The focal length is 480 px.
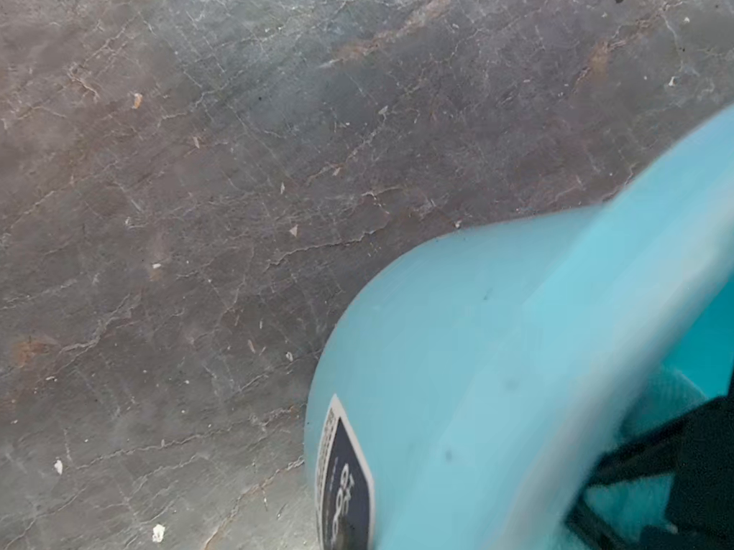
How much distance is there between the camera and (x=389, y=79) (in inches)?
12.17

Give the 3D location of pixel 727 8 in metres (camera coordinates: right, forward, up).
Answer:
(0.261, 0.350, 0.179)

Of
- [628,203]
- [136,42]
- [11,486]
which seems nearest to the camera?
[628,203]

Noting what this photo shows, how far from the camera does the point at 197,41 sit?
0.983 ft

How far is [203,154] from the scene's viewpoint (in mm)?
288

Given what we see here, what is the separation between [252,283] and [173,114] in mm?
103

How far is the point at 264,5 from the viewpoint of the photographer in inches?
12.14

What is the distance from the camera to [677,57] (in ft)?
1.105

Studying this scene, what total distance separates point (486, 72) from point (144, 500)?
0.311m

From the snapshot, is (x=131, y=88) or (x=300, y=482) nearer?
(x=300, y=482)

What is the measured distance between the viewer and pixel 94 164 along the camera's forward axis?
0.280 m

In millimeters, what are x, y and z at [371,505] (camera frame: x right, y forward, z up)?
(1, 78, -36)

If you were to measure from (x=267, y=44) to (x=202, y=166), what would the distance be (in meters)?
0.082

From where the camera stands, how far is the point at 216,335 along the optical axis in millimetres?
270

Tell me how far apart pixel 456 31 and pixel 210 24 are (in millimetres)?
152

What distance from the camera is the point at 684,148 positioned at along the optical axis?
6.4cm

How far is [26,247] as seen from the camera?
0.268 meters

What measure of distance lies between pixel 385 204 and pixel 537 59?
0.141 metres

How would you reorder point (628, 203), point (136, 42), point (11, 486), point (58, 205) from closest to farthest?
point (628, 203) < point (11, 486) < point (58, 205) < point (136, 42)

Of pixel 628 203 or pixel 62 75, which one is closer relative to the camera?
pixel 628 203

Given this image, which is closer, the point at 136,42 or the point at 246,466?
the point at 246,466

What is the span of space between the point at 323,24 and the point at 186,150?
11.2 cm

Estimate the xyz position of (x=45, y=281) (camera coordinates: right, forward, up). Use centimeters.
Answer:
(-17.1, 26.6, -0.4)
